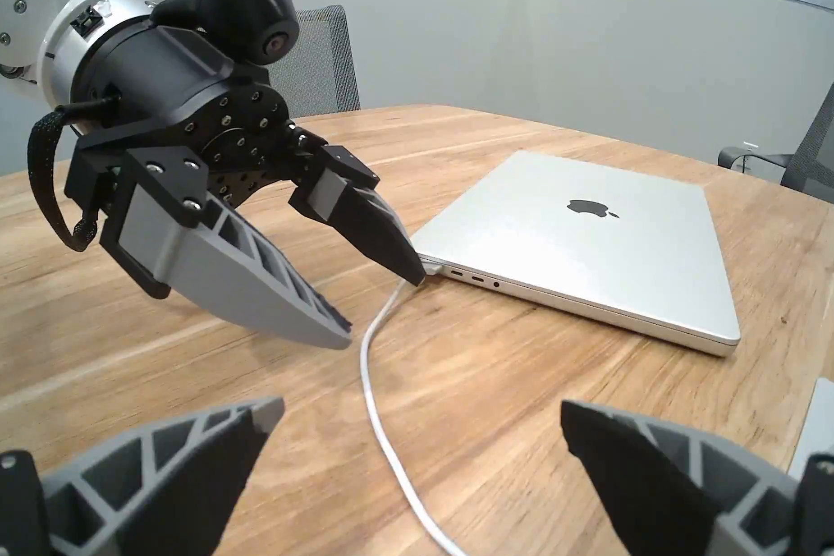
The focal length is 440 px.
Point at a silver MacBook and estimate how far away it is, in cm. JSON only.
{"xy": [615, 246], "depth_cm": 32.1}
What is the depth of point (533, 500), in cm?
16.5
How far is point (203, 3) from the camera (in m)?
0.166
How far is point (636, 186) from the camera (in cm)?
44.2
